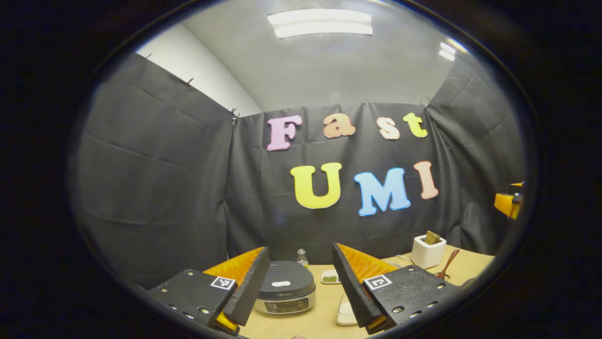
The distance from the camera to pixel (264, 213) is 97 cm.
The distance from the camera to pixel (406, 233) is 71 cm.
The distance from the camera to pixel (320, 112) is 119 cm.
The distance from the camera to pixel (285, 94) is 273 cm.
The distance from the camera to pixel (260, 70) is 226 cm.
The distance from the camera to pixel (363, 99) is 238 cm.
